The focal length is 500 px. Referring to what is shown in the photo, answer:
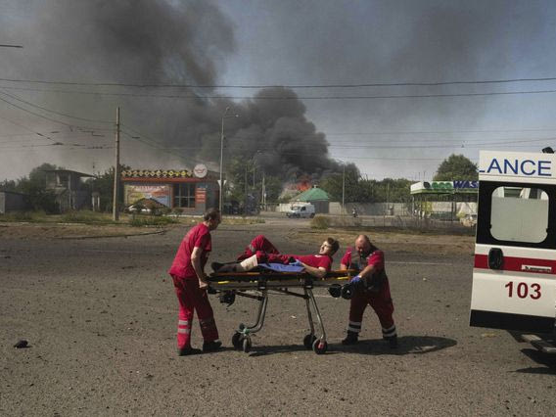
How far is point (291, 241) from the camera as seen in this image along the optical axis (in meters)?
21.2

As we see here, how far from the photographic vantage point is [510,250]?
4858 mm

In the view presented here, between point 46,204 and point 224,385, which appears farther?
point 46,204

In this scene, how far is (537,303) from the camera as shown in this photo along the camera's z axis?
4.79 m

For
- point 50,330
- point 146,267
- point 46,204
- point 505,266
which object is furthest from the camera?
point 46,204

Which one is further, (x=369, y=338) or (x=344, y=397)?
(x=369, y=338)

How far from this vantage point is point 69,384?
428 centimetres

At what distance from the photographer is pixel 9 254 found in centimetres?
1430

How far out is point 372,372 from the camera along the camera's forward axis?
474cm

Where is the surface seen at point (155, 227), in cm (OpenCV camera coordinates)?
(-682, 106, 2787)

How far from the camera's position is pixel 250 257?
5369 millimetres

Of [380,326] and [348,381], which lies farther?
[380,326]

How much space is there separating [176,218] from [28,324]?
30.0m

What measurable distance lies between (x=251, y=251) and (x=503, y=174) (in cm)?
270

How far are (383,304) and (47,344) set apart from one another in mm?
3759

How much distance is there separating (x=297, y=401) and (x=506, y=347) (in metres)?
3.05

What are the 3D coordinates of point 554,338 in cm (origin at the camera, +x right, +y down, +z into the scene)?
(255, 120, 461)

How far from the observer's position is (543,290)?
188 inches

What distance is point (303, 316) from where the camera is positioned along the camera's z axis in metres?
7.19

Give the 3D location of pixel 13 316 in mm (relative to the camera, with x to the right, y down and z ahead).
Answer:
(-3555, 1453, 6748)

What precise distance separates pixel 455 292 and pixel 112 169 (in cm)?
6261

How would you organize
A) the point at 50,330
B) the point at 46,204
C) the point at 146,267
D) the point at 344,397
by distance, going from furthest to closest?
the point at 46,204 > the point at 146,267 > the point at 50,330 > the point at 344,397

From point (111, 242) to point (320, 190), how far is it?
203ft
